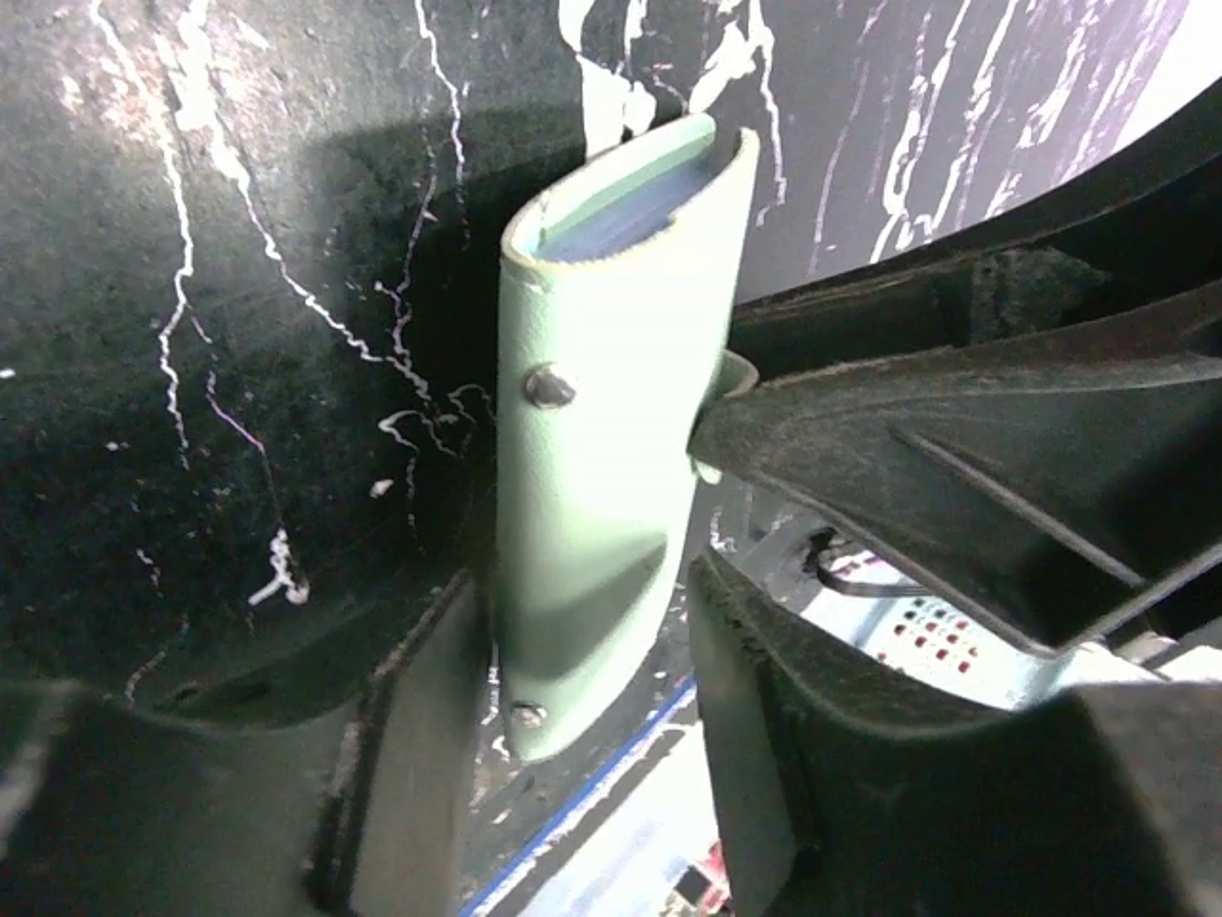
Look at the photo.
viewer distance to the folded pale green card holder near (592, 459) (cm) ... 11
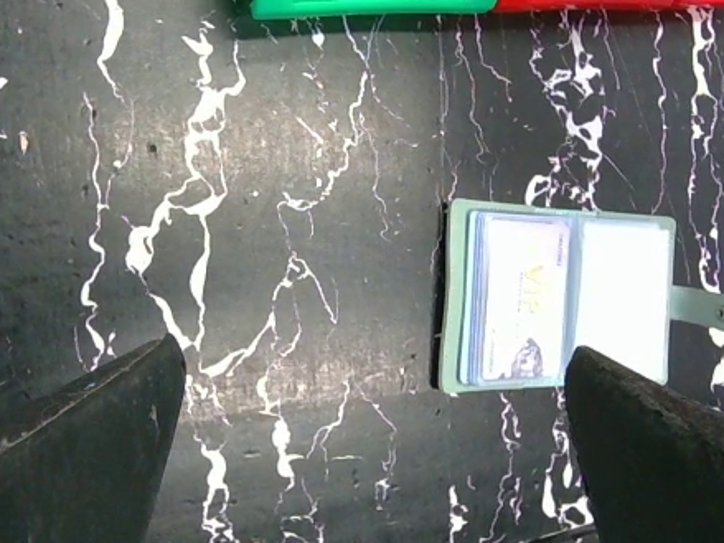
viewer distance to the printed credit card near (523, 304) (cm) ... 35
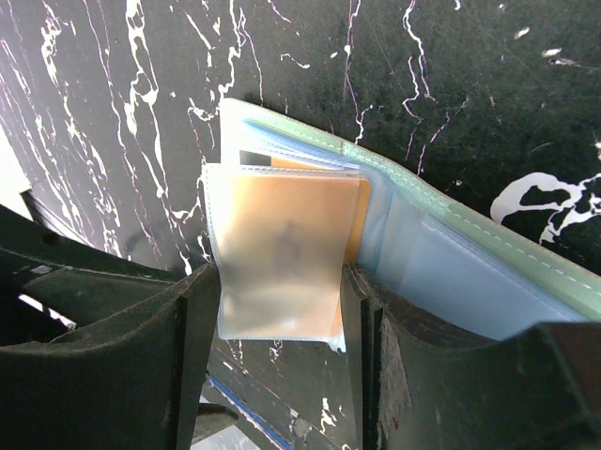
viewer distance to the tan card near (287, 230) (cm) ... 13
